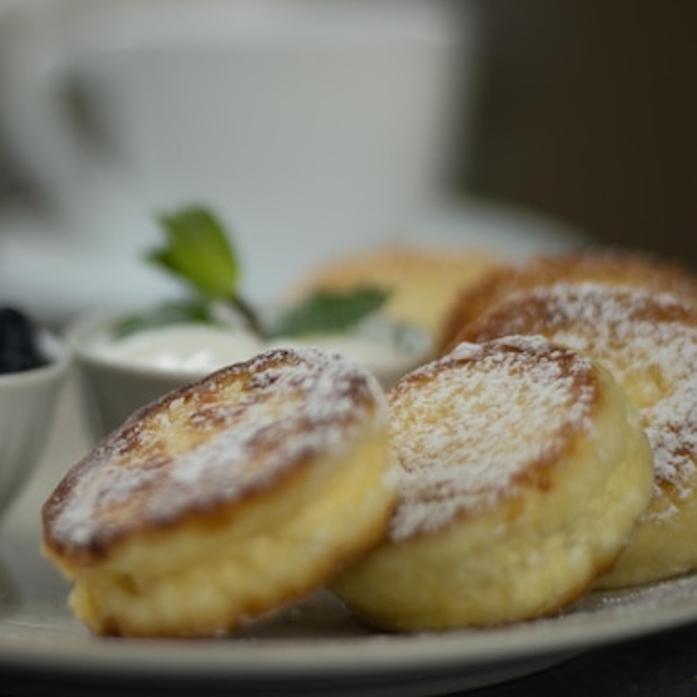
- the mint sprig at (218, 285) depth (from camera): 0.46 meters
